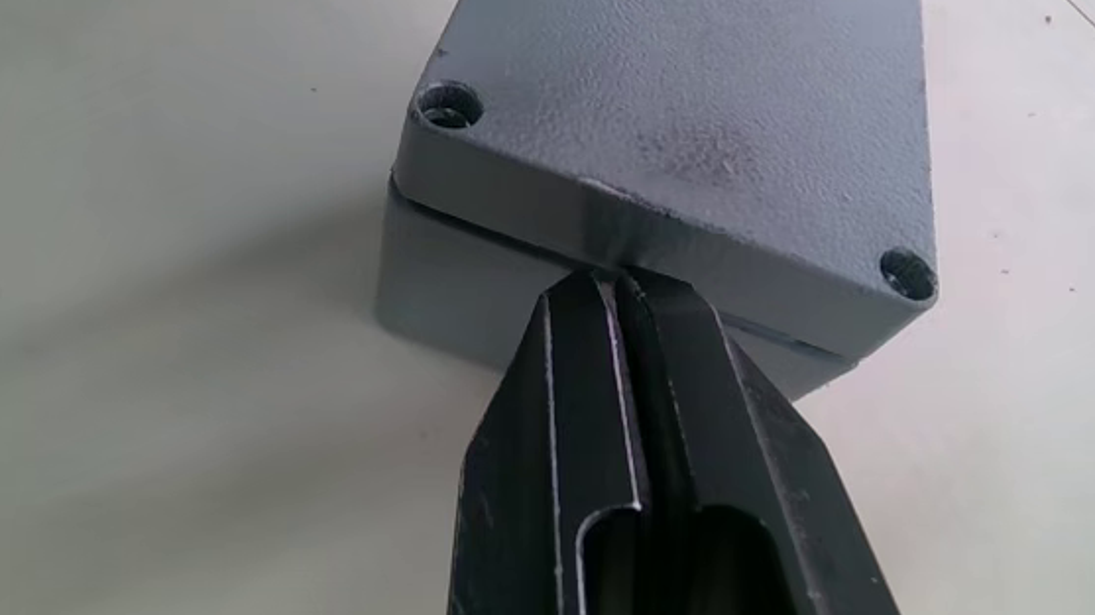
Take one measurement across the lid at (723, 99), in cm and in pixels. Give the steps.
Real span ≈ 6.8 cm
Edge pixels: (459, 1), (929, 175)
Apparent span = √((929 - 459)² + (175 - 1)²) = 501 px
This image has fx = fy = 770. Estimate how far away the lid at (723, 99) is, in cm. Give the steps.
Distance = focal length · real span / apparent span = 770 · 6.8 / 501 = 10.5 cm
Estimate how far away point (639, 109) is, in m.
0.097
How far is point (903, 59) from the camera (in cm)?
11.9
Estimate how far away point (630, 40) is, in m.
0.104
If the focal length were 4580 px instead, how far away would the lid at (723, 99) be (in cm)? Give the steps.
Distance = focal length · real span / apparent span = 4580 · 6.8 / 501 = 62.2 cm
